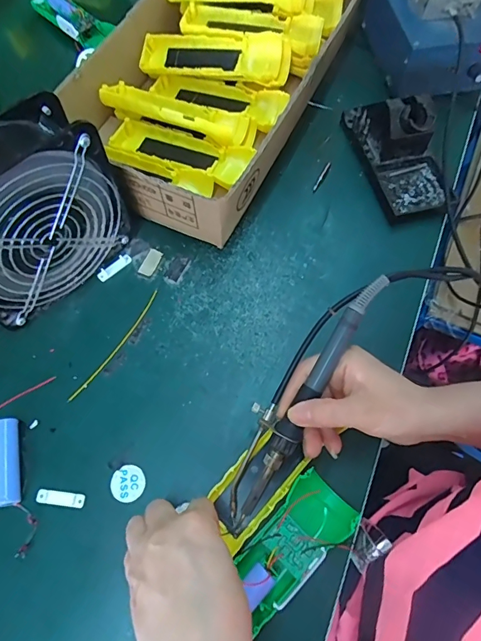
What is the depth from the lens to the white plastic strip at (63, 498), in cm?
33.4
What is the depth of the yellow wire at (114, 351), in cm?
38.7
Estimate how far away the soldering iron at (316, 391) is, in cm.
31.0
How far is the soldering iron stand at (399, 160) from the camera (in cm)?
44.8
